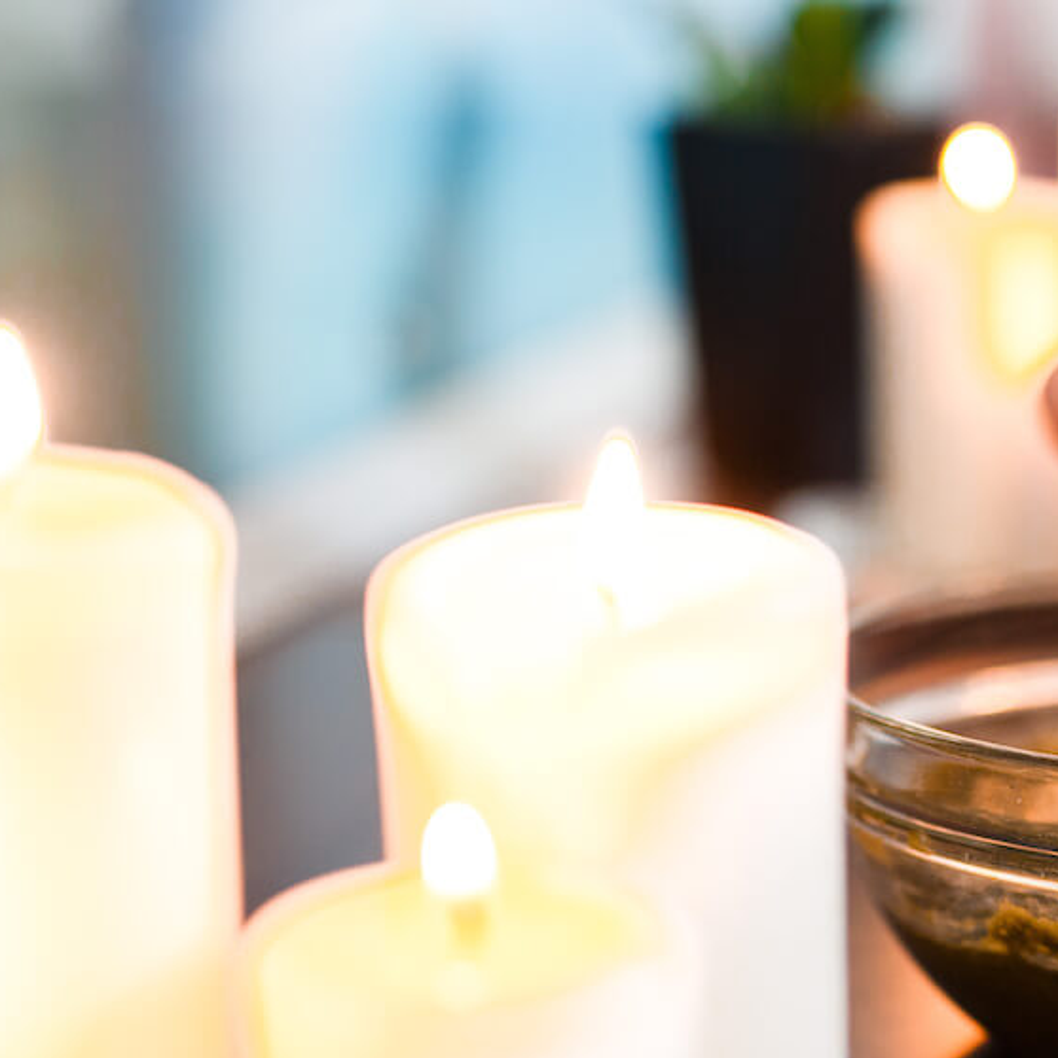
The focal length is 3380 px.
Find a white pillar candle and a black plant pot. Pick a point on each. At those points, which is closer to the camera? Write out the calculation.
White pillar candle: pixel (668, 795), depth ≈ 59.6 cm
Black plant pot: pixel (780, 287), depth ≈ 121.6 cm
Depths: 59.6 < 121.6
Closer: white pillar candle
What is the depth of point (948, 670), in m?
0.866
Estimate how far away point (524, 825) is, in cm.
59.7
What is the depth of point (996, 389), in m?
1.090
